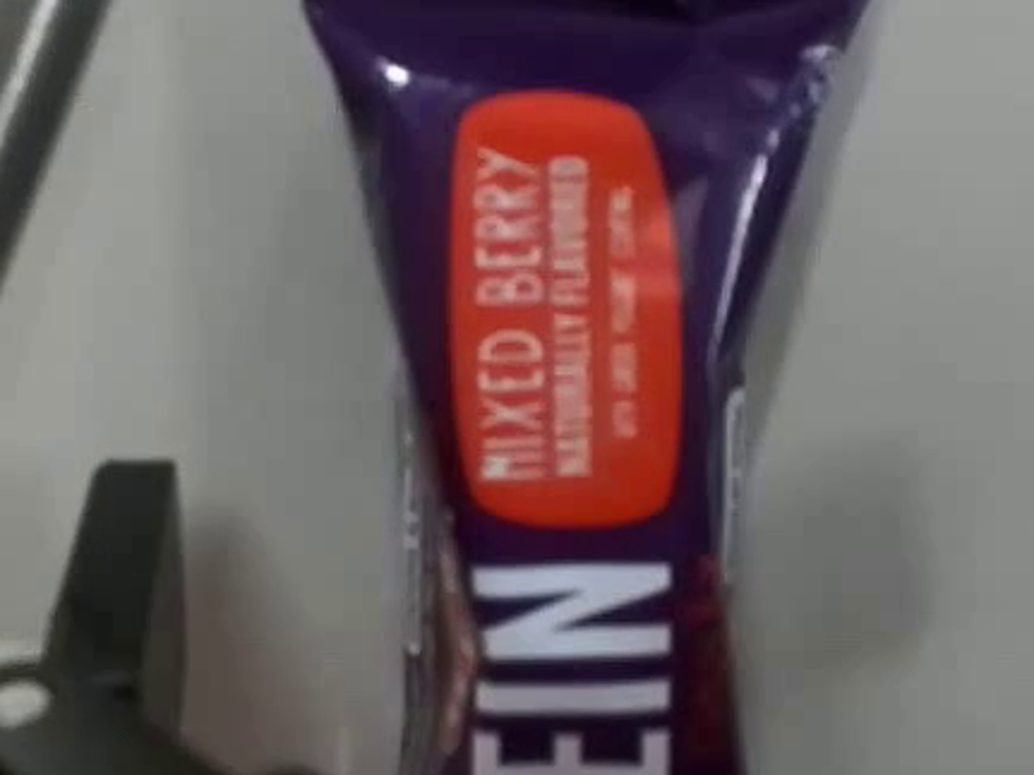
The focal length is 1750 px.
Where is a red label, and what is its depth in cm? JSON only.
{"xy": [564, 243], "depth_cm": 14.6}
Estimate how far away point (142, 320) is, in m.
0.17
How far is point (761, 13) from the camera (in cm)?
15.0
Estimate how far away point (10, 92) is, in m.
0.16
